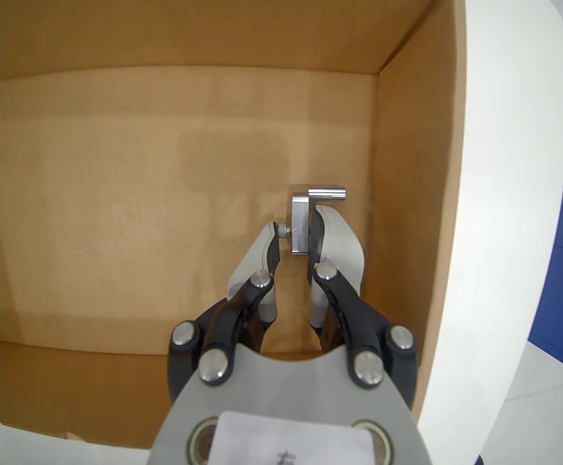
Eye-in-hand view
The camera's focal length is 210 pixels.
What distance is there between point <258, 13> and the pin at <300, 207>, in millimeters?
About 96 mm apart.
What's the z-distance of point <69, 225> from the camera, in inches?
About 5.2 in.
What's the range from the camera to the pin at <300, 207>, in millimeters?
Maybe 123 mm.
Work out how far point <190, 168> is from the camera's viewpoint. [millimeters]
Its depth is about 135 mm.
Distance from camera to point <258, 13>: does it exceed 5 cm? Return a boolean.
True
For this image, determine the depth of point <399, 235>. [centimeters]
The camera is 12.0 cm from point <399, 235>.
